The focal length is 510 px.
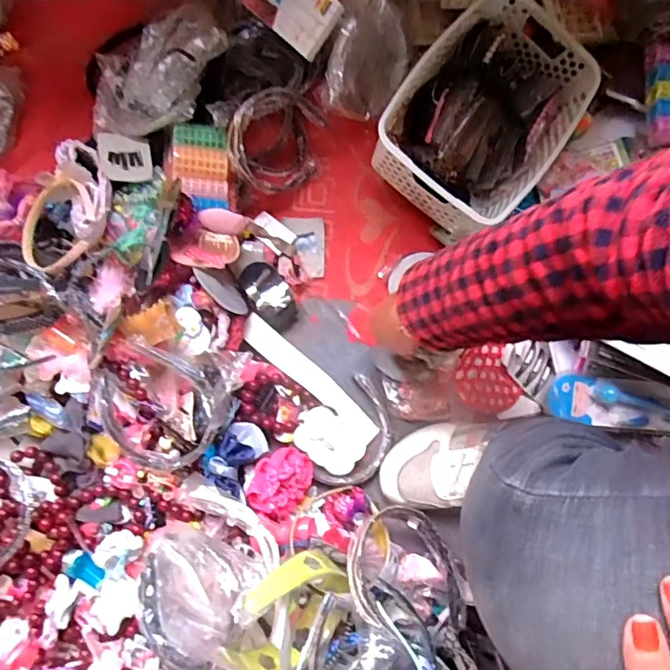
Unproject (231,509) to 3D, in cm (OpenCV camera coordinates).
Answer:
(-11.5, 19.3, 56.8)

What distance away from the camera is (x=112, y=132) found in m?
0.686

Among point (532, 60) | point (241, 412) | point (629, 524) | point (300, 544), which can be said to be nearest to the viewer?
point (629, 524)

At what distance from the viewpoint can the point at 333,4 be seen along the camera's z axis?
64.5 cm

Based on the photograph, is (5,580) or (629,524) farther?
(5,580)

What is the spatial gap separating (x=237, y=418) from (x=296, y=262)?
0.756 feet

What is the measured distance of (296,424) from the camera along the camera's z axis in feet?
2.126

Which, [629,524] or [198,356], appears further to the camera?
[198,356]

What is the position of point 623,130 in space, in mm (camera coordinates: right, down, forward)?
(395, -280, 704)

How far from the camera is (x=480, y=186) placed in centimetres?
69.7

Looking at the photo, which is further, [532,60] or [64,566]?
[532,60]

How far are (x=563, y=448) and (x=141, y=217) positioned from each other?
1.822ft

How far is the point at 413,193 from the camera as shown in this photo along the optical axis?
68.2cm

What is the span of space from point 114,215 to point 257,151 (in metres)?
0.228

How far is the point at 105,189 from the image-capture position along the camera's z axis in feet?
2.060

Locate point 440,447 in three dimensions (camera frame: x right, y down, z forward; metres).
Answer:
(0.127, 0.135, 0.620)

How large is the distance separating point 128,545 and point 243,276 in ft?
1.158

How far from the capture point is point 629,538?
0.221m

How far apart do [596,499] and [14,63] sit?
96.6cm

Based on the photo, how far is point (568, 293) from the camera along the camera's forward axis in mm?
356

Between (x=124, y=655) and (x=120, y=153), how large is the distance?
0.615m

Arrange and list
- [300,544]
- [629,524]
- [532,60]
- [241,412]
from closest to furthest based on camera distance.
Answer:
[629,524] → [300,544] → [241,412] → [532,60]

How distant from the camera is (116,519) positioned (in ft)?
2.015
